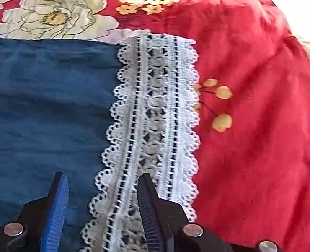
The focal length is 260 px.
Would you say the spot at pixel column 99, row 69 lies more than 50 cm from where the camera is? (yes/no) No.
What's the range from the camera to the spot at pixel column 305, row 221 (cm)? 16.9
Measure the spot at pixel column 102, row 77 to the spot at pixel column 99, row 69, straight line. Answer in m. 0.011
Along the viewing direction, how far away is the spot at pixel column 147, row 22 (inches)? 11.7
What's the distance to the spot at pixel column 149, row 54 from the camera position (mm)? 230
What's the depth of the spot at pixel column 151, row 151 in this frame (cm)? 18.9
